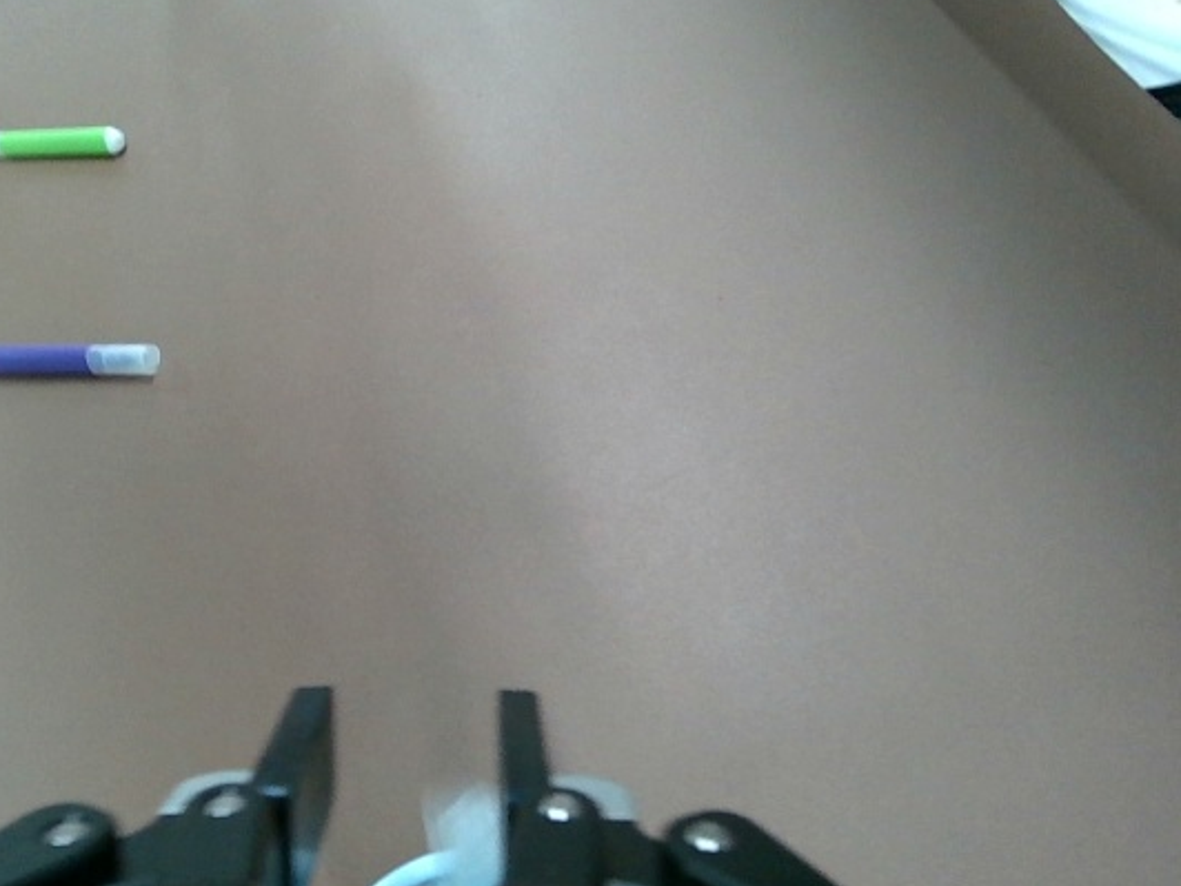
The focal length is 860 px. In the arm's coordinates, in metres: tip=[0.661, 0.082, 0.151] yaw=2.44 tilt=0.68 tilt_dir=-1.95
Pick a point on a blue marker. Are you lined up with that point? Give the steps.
Blue marker: pixel (467, 871)
Going straight down, the gripper lands at: (557, 818)
Offset right in the picture ≈ -0.005 m
Offset up in the picture ≈ -0.020 m
Picture right, in the arm's axes = (cos(yaw), sin(yaw)) = (cos(2.44), sin(2.44)) = (-0.764, 0.645)
Picture up, in the arm's axes = (-sin(yaw), cos(yaw)) = (-0.645, -0.764)
Move = offset right * picture right + offset up * picture up = -0.005 * (-0.764, 0.645) + (-0.020) * (-0.645, -0.764) = (0.017, 0.012) m
New position = tip + move = (0.661, 0.082) + (0.017, 0.012) = (0.678, 0.094) m
Length of the move = sqrt(0.017^2 + 0.012^2) = 0.021 m
Lined up (within 0.02 m)? 0.021 >= 0.02, so no
